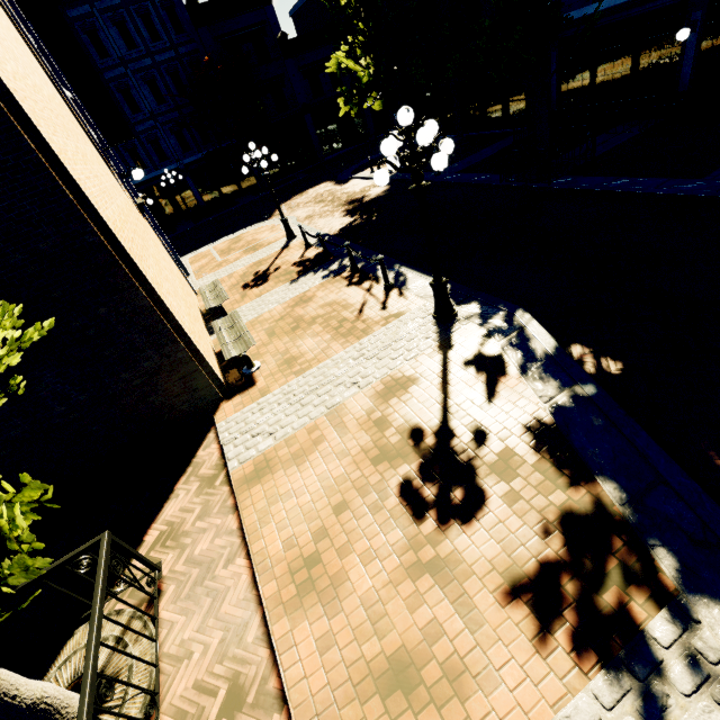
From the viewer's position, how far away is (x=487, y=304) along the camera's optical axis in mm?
7277

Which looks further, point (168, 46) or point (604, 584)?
point (168, 46)

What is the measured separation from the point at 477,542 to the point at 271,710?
2589mm

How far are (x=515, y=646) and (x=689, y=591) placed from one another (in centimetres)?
156

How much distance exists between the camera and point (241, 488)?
5574 millimetres

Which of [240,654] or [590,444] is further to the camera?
[590,444]

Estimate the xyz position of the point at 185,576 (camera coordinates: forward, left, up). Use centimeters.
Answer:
(485, 236, -292)

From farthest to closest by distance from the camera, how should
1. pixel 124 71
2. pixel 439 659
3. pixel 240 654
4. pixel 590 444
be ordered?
pixel 124 71 > pixel 590 444 > pixel 240 654 > pixel 439 659

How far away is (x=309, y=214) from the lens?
1831cm

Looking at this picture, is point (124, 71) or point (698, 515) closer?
point (698, 515)

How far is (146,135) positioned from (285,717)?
105 ft

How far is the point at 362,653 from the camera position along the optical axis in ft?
11.5

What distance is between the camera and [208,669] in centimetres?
391

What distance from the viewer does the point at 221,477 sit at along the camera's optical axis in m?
6.05

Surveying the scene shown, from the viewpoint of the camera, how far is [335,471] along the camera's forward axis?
5.26 meters

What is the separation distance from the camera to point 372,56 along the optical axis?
16641mm

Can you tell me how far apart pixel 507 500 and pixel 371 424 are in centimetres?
227

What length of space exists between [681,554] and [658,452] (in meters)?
1.12

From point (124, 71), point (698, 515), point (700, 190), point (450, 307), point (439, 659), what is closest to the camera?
point (439, 659)

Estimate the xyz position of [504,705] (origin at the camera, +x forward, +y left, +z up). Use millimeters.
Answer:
(2939, -1180, -2825)

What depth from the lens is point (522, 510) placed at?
406 cm

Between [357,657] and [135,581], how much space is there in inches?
111

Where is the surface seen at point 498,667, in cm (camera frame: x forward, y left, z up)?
(313, -121, -267)
